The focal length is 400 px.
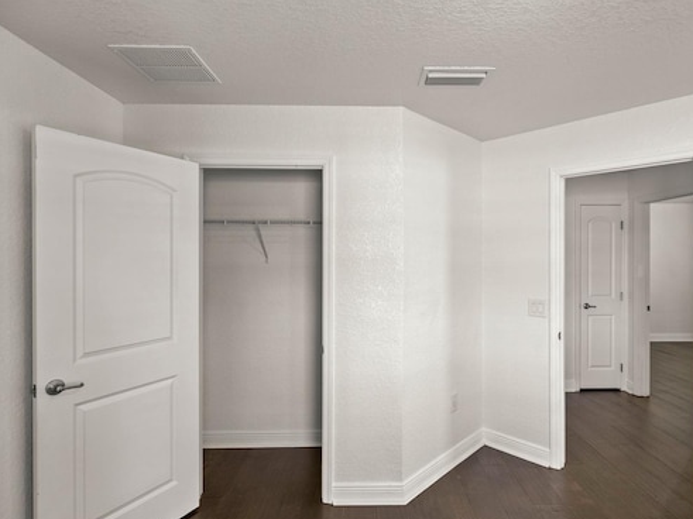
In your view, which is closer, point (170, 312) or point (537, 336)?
point (170, 312)

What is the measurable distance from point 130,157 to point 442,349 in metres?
2.20

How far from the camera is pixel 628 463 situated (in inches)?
108

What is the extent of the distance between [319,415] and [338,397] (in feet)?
3.06

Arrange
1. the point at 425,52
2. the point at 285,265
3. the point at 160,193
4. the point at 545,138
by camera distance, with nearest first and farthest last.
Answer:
the point at 425,52 < the point at 160,193 < the point at 545,138 < the point at 285,265

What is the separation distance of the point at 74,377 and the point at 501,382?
2706 mm

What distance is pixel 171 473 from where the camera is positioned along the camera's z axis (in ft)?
7.69

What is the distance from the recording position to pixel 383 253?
249cm

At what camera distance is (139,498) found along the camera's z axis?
7.19 feet

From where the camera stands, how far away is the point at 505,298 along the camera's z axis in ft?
9.93

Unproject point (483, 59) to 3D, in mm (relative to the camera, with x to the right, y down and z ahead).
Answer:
(651, -944, 1838)

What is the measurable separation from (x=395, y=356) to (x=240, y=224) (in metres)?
1.68

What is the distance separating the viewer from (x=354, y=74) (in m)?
2.05

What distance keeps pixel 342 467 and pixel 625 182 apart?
412cm

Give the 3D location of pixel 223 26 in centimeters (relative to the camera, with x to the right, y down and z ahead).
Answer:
(-49, -95, 168)

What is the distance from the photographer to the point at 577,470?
2.69m

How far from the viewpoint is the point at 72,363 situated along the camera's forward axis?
195 centimetres

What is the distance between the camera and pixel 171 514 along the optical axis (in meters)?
2.33

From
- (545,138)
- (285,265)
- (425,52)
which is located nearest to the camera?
(425,52)

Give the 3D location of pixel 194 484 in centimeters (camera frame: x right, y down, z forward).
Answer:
(-87, 130, 245)

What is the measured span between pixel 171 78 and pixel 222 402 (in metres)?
2.41

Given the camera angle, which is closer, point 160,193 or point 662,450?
point 160,193
